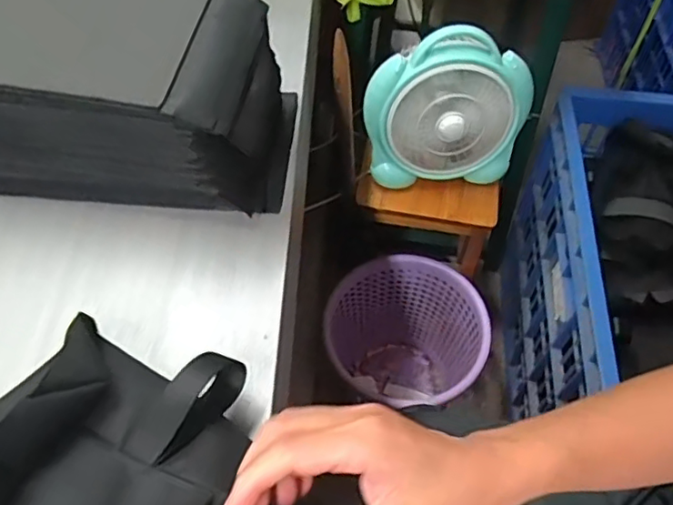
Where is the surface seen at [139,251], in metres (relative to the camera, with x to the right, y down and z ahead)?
(-0.164, -0.001, 0.521)

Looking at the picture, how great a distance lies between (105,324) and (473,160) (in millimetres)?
603

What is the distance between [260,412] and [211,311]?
9.7 cm

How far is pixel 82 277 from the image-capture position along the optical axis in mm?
509

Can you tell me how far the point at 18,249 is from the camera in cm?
52.1

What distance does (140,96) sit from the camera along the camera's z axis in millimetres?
539

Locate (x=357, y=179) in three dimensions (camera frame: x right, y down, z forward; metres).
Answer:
(0.035, -0.112, 0.925)

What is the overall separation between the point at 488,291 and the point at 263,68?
92.7cm

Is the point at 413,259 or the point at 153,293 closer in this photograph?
the point at 153,293

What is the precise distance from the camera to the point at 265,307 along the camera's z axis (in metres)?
0.492

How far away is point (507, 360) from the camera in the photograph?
3.974 feet

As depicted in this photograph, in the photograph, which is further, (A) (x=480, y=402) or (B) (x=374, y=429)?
(A) (x=480, y=402)

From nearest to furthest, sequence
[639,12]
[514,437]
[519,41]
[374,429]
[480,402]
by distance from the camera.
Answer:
[374,429]
[514,437]
[480,402]
[639,12]
[519,41]

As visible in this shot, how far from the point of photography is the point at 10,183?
1.754 feet

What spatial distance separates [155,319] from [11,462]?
0.151 m

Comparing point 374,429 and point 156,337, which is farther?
point 156,337

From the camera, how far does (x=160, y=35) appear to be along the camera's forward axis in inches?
20.61

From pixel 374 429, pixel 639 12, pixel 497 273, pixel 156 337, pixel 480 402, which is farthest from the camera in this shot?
pixel 639 12

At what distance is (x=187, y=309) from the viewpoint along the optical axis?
0.497m

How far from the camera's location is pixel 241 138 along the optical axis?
46.0cm

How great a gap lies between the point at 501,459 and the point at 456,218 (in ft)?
2.048

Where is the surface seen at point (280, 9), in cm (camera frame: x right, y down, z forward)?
(-6.9, -30.7, 77.1)

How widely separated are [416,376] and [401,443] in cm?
92.0
